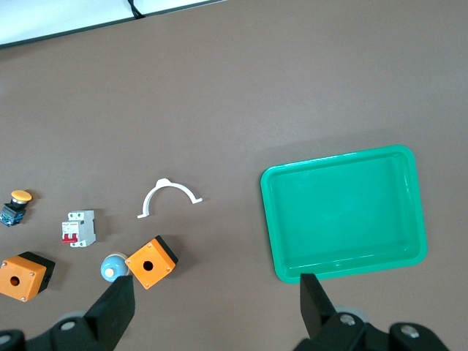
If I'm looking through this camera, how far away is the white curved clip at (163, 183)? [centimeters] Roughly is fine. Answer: 63
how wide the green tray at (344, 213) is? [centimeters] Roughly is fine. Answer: 33
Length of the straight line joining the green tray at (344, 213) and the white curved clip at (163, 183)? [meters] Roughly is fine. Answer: 0.41
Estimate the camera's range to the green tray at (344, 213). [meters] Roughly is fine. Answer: 0.63
